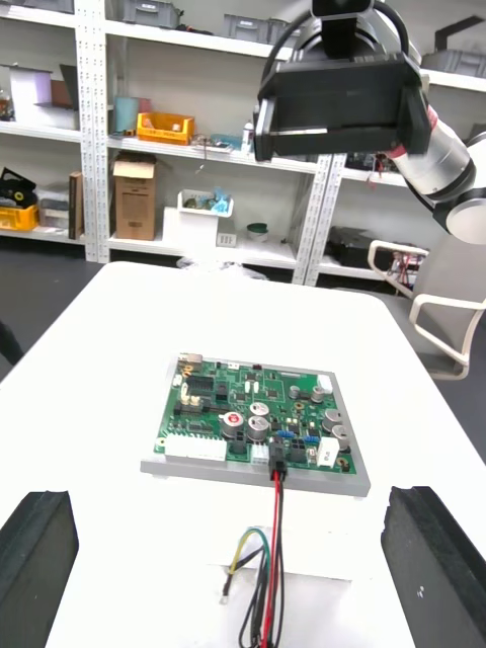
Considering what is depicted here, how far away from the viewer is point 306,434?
37.4 cm

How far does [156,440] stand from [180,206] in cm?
231.0

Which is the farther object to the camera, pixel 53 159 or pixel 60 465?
pixel 53 159

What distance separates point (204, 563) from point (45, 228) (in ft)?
8.707

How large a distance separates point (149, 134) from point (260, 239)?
103.8cm

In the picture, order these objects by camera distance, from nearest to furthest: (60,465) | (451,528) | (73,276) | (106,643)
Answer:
(451,528) → (106,643) → (60,465) → (73,276)

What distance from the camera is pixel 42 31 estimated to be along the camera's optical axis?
7.297 ft

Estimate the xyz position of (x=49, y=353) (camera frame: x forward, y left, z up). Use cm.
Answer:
(66.7, 32.1, -5.3)

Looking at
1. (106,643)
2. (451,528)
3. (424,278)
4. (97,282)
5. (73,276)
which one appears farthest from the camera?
(73,276)

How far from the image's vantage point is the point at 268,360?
2.418ft

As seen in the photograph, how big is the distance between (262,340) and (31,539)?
72.1 centimetres

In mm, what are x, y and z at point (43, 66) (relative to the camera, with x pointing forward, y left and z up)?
(2311, 1157, 1511)

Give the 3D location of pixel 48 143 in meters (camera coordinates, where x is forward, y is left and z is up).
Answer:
(2.527, 1.229, 1.153)

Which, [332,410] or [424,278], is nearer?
[332,410]

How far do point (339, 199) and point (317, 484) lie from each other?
8.958ft

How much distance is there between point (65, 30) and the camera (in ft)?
7.283

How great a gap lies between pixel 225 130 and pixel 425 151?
8.716 feet

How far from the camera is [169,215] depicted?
8.314 feet

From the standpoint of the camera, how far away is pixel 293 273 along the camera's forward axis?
108.68 inches

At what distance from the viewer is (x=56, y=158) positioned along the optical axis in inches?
101.27

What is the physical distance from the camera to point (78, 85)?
83.94 inches

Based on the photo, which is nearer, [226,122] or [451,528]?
[451,528]

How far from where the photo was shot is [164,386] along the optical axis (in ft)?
1.353
